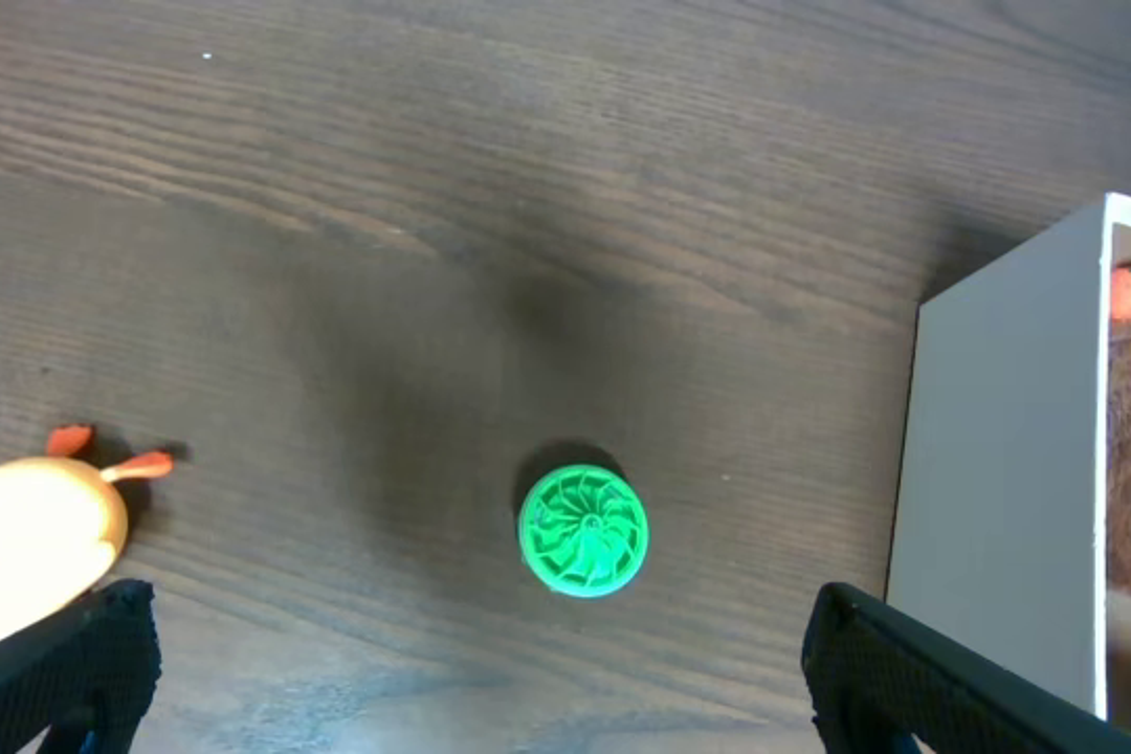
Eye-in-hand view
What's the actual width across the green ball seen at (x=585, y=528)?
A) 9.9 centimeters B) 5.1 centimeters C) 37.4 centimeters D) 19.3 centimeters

B) 5.1 centimeters

